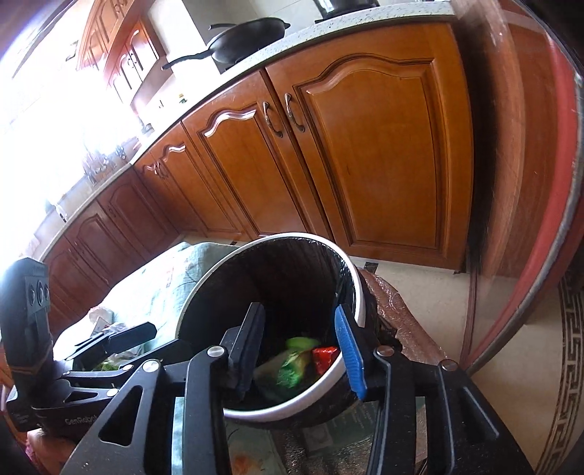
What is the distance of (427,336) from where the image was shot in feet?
1.25

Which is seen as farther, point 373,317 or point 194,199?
point 194,199

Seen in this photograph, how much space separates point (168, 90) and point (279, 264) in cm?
187.6

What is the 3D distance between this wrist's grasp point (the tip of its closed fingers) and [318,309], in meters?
0.17

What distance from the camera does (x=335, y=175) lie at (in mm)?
586

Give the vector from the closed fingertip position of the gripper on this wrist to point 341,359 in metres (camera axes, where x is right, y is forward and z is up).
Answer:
(0.028, 0.003, -0.034)

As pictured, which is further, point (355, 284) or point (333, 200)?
point (333, 200)

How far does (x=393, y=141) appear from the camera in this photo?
429 mm

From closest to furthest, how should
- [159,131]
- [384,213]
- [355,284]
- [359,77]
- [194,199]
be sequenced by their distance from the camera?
[355,284]
[359,77]
[384,213]
[159,131]
[194,199]

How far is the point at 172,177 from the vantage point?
101.0cm

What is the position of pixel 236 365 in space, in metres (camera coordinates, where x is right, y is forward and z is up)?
(-0.023, 0.075, -0.043)

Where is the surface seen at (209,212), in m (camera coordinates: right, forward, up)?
(-0.445, 1.079, 0.193)

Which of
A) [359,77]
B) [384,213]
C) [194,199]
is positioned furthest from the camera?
[194,199]

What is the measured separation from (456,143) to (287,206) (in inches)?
22.38

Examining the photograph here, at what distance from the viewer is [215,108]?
568mm

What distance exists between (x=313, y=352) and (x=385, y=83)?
1.600ft

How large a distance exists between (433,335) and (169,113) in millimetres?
2035

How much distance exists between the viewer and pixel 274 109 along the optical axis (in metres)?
0.50

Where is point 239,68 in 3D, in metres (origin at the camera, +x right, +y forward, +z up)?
(-0.147, 0.421, 0.464)

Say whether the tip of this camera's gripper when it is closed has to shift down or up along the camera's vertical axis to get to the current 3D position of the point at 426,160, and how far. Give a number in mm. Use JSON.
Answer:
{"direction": "up", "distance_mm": 239}

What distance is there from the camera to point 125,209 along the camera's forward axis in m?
1.19

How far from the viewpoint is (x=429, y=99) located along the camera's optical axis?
12.31 inches

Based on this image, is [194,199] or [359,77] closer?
[359,77]

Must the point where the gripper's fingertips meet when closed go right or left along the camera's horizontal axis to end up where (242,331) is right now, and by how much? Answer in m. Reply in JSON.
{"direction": "left", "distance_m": 0.025}

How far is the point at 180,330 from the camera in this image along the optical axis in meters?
0.21

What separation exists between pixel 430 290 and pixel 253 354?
69.2cm

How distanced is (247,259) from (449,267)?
25.07 inches
